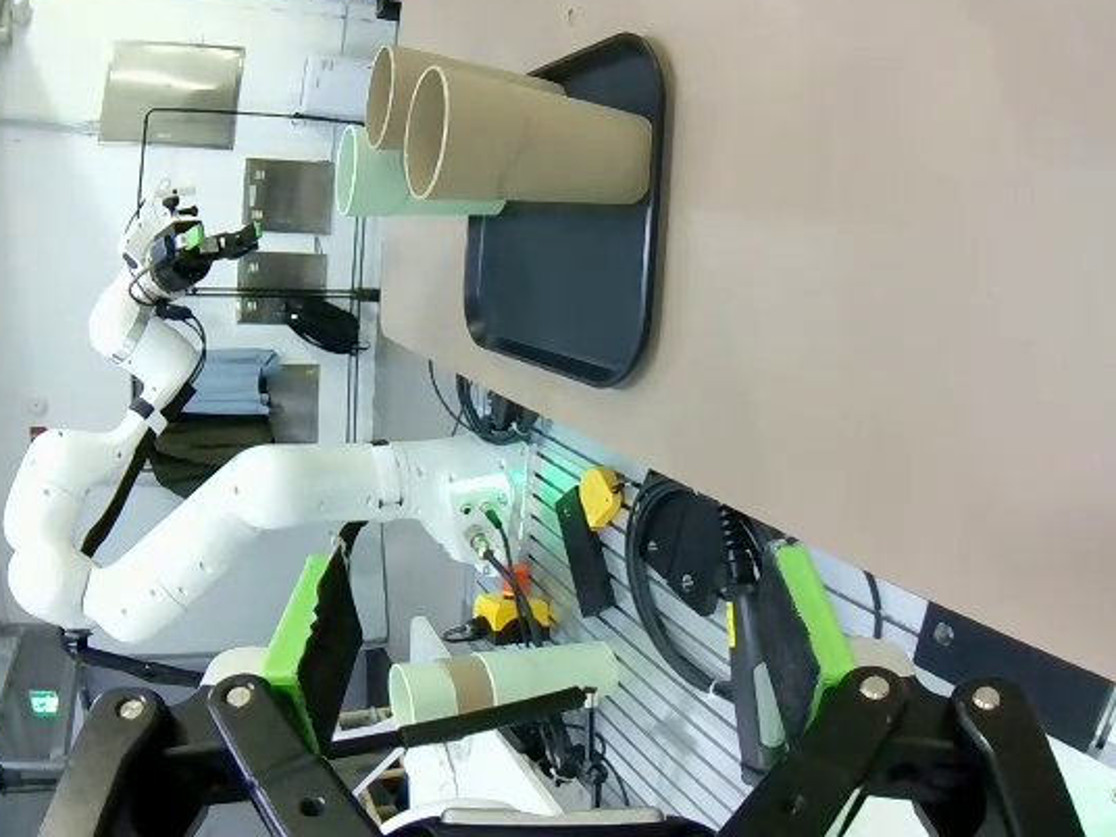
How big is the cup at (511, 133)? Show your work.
Real span ≈ 16.7 cm
Edge pixels: (407, 131), (650, 137)
Span in pixels = √((650 - 407)² + (137 - 131)²) = 243 px
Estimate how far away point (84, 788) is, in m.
0.072
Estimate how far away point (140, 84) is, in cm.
364.2
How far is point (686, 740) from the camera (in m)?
0.700
